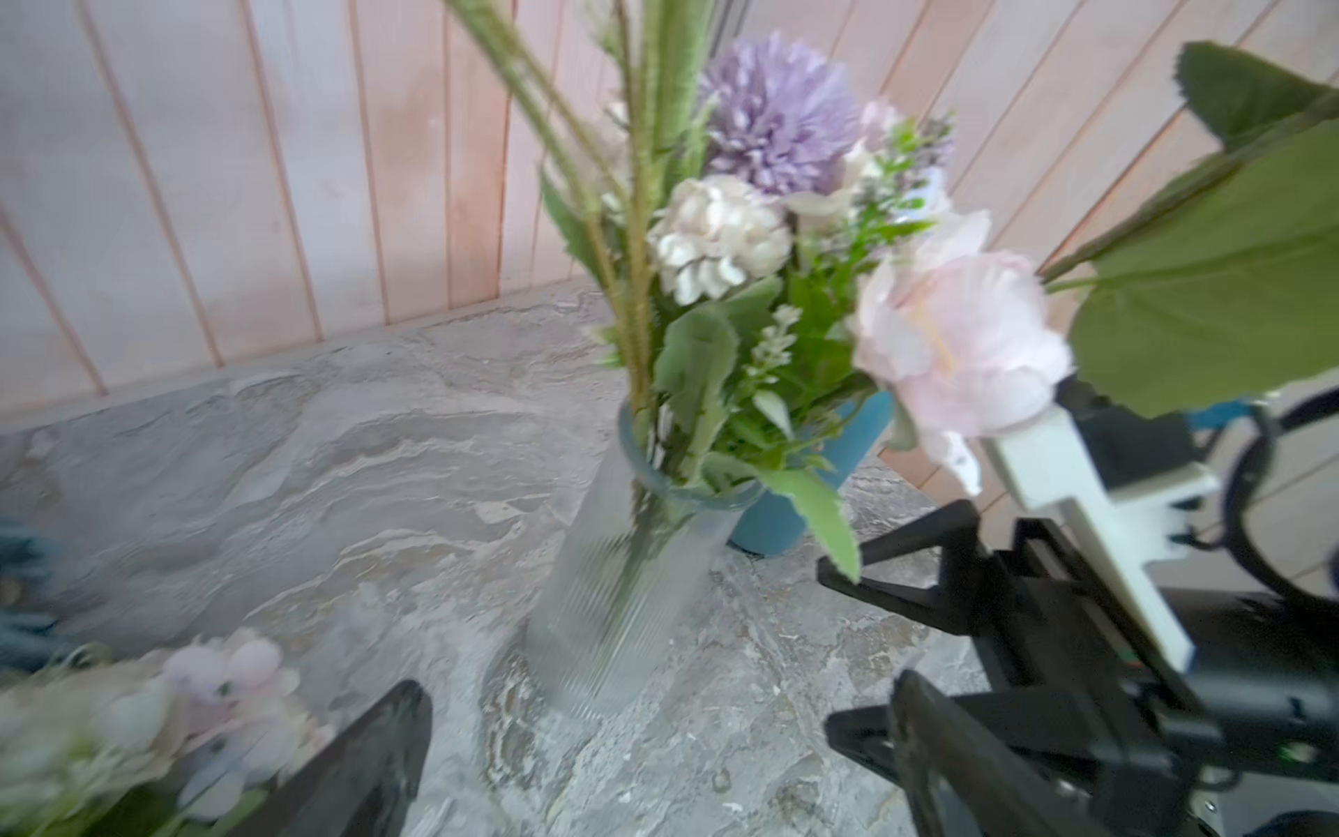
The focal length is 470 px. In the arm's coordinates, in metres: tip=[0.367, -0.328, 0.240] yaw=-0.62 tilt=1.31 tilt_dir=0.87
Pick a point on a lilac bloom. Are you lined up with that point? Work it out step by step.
Lilac bloom: at (778, 116)
Where the gripper would land, going straight down: below the image
Offset right in the image ≈ 0.018 m
Offset up in the image ≈ 0.130 m
Image right, in the arm's axes = (cos(yaw), sin(yaw)) = (cos(-0.62), sin(-0.62)) = (0.814, -0.581)
Image up, in the arm's axes = (-sin(yaw), cos(yaw)) = (0.581, 0.814)
Move = offset right * image right + offset up * image up = 0.018 * (0.814, -0.581) + 0.130 * (0.581, 0.814) = (0.090, 0.095) m
Target = tip + move = (0.367, -0.328) + (0.090, 0.095) = (0.457, -0.233) m
Distance to move = sqrt(0.090^2 + 0.095^2) = 0.131 m
Lined up (within 0.02 m)? 0.131 >= 0.02, so no
